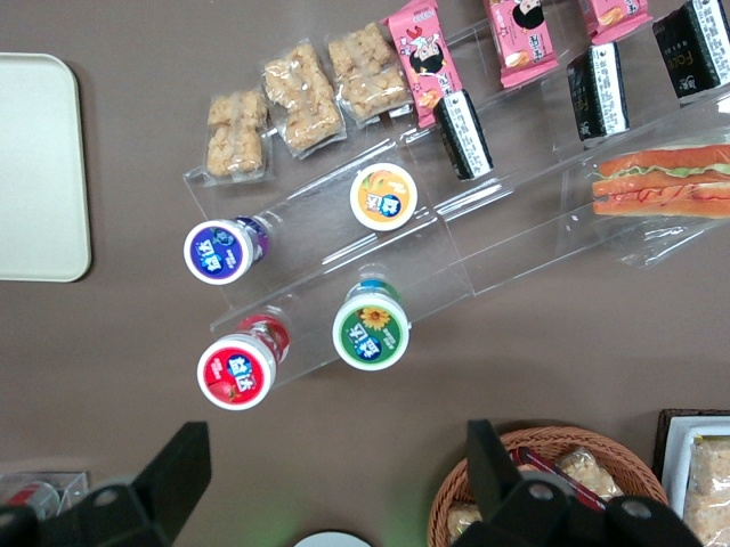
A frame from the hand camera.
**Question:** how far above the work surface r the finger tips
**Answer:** The tips are 39.0 cm up.

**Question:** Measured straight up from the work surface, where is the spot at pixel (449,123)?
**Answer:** It's 14.1 cm up.

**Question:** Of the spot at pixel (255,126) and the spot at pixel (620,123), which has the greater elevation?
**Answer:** The spot at pixel (620,123) is higher.

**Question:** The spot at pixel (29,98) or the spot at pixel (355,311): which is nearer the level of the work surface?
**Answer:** The spot at pixel (29,98) is lower.

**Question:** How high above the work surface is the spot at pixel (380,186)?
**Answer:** Its height is 16.9 cm.

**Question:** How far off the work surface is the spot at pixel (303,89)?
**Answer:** Its height is 3.8 cm.

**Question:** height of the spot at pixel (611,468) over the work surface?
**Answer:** It's 3.7 cm up.

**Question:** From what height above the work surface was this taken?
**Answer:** The camera is at 53.4 cm.

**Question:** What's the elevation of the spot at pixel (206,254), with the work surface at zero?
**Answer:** It's 17.1 cm up.

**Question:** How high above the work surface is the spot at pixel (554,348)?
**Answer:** It's 0.0 cm up.

